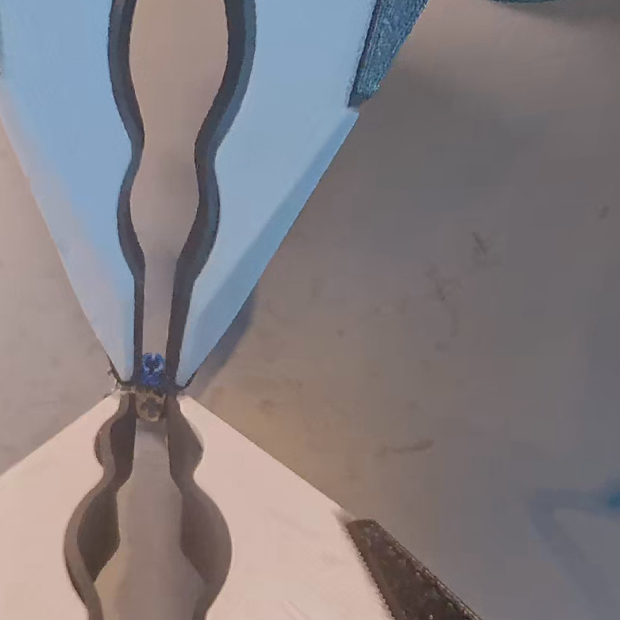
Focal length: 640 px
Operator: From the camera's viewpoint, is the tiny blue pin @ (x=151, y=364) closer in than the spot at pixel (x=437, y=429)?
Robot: yes
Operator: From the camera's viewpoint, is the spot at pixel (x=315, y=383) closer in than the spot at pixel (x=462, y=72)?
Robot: yes
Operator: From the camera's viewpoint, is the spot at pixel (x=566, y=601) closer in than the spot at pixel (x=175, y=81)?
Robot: yes
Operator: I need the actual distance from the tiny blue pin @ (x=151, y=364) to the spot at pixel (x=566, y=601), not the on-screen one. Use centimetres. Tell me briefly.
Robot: Roughly 12.4 cm.
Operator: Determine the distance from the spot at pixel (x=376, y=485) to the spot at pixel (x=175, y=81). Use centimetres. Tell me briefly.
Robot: Just about 14.1 cm.
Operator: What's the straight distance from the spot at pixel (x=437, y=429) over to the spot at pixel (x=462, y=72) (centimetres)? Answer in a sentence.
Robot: I'd say 12.5 cm.
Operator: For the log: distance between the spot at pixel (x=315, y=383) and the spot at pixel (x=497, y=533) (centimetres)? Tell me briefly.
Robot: Close to 6.2 cm.
